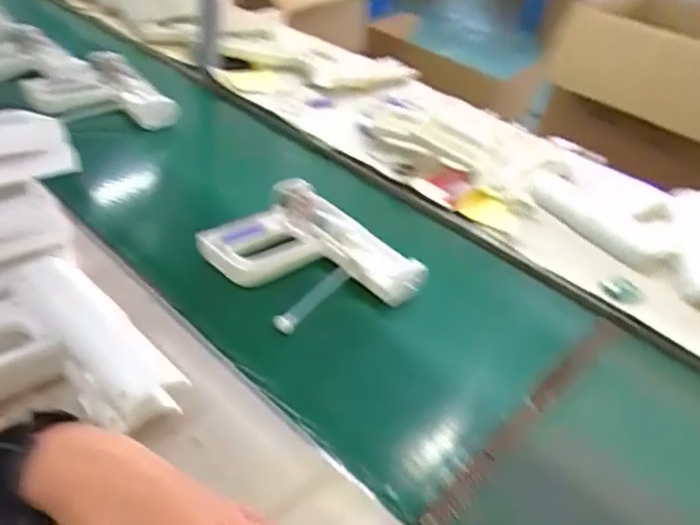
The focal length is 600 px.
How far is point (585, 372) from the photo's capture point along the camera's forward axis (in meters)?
0.634

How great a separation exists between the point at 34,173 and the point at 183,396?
0.274 m

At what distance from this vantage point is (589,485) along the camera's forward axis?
61.3 centimetres

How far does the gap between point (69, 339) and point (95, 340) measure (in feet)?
0.078

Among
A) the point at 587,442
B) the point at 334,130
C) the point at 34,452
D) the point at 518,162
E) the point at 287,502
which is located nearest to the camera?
the point at 34,452

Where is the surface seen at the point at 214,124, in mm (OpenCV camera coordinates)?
(-250, -254, 1085)

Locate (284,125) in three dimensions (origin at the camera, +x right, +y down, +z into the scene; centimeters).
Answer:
(-11.2, -23.3, 101.3)

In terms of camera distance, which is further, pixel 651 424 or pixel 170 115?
pixel 170 115

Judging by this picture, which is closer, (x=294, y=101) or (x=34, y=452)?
(x=34, y=452)

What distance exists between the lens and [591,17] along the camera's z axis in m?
1.265

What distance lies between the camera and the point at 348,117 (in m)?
1.061

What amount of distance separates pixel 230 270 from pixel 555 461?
39.6 centimetres

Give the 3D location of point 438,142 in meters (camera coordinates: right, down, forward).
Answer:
(0.140, -0.191, 0.966)

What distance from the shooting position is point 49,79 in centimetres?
100.8

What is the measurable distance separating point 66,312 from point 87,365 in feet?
0.228

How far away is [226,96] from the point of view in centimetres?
114.1

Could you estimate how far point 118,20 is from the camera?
4.525 feet

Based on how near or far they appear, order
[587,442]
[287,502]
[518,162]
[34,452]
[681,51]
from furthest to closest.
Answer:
[681,51] > [518,162] > [587,442] > [287,502] > [34,452]

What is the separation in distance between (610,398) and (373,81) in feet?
2.484

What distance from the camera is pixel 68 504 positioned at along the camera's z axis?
0.915 feet

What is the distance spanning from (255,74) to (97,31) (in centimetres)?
47.5

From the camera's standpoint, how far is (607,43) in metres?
1.276

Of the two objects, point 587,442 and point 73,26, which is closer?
point 587,442
